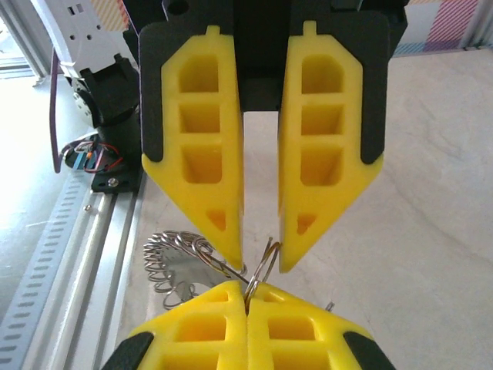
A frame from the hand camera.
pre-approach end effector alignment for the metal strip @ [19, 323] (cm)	left: 24, down: 20
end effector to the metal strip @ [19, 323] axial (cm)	15
